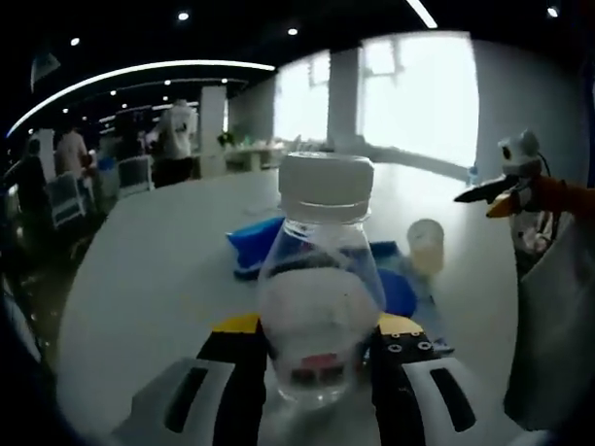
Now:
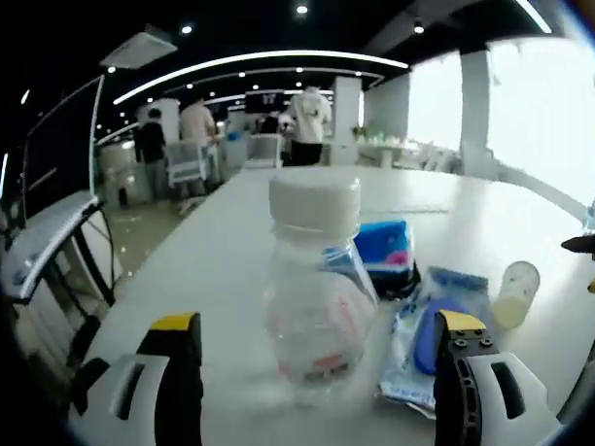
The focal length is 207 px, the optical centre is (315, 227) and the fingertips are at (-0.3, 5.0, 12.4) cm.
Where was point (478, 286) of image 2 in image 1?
[390, 249]
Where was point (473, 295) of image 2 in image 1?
[389, 258]
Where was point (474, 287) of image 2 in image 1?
[387, 251]
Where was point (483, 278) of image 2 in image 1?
[391, 242]
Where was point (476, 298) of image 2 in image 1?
[393, 260]
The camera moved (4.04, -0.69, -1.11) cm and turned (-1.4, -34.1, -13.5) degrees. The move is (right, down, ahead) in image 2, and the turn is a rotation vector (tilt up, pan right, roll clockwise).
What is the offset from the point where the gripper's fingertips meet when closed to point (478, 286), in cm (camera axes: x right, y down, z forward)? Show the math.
Same point in image 1: (390, 249)
Lens distortion: too large to triangulate
Depth by eye: about 21.3 cm
Right of the camera: about 22.8 cm
Down from the camera: about 8.2 cm
From the fingertips = (right, down, depth) - fingertips = (22.8, 8.2, 21.3) - (-0.3, 5.0, 12.4) = (23.1, 3.2, 8.9) cm
Would the fingertips close on that exact spot? no
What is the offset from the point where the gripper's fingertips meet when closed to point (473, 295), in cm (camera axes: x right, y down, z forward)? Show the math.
Same point in image 1: (389, 258)
Lens distortion: too large to triangulate
Depth by eye: about 20.8 cm
Right of the camera: about 21.5 cm
Down from the camera: about 9.3 cm
From the fingertips = (right, down, depth) - fingertips = (21.5, 9.3, 20.8) - (-0.3, 5.0, 12.4) = (21.8, 4.3, 8.4) cm
Would the fingertips close on that exact spot? no
